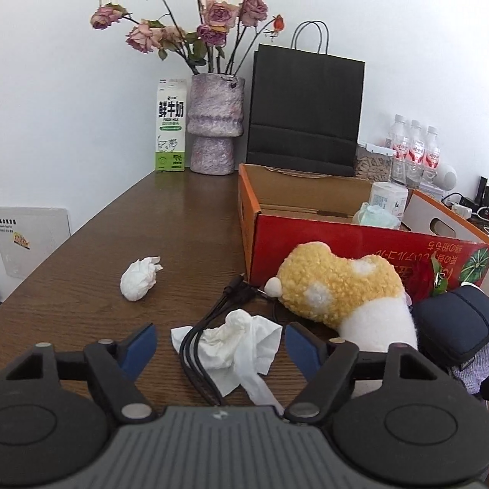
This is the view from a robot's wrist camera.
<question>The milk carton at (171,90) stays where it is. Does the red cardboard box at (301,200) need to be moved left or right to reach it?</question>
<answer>left</answer>
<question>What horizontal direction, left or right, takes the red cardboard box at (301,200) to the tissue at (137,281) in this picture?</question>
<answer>left</answer>
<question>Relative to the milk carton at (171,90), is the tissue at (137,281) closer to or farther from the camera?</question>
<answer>closer</answer>
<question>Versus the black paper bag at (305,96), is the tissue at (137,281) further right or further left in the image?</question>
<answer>left</answer>
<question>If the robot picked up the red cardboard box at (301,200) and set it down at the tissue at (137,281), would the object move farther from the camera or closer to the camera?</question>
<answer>closer</answer>
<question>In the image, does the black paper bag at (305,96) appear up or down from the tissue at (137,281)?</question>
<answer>up</answer>
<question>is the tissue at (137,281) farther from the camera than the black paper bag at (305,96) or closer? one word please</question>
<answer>closer</answer>
